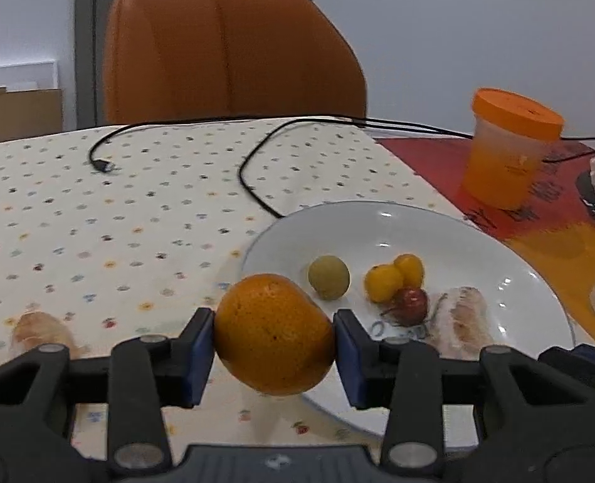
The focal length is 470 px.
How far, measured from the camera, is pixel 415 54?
120.2cm

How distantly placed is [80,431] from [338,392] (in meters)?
0.134

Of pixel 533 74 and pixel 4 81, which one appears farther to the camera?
pixel 4 81

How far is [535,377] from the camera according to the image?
0.087 metres

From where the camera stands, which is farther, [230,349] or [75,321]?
[75,321]

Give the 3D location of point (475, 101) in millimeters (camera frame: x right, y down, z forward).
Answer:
(185, -142, 441)

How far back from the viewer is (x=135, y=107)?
525mm

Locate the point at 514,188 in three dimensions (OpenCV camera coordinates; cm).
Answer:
(22.8, -5.2, 45.1)

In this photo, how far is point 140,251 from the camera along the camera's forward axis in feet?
1.055

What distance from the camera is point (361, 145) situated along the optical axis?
53.8 cm

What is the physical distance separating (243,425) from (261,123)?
15.80 inches

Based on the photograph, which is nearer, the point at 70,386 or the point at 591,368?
the point at 70,386

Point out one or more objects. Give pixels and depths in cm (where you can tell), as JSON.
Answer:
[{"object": "white plate", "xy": [520, 286], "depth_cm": 30.1}, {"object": "orange chair", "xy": [229, 54], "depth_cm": 68.7}, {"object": "peeled segment", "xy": [44, 333]}]

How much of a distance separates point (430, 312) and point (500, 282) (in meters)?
0.060

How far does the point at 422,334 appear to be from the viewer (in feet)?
0.936

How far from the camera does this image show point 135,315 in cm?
26.9

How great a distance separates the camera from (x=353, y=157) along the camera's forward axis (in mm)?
508

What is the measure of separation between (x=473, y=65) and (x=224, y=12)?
652 millimetres
